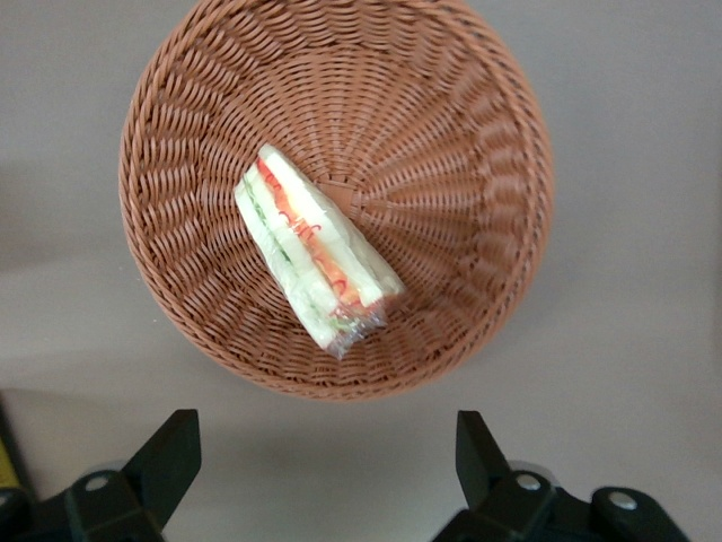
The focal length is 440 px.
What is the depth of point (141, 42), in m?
0.319
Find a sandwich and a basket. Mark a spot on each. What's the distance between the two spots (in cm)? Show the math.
Sandwich: at (317, 254), depth ≈ 25.8 cm
Basket: at (451, 148), depth ≈ 32.0 cm
Difference in the image plane ≈ 12.2 cm
Depth difference = 32.0 − 25.8 = 6.2 cm
Distance = √(difference in the image plane² + depth difference²) = √(12.2² + 6.2²) = 13.7 cm
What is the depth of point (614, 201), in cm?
33.9
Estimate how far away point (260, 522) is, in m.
0.440
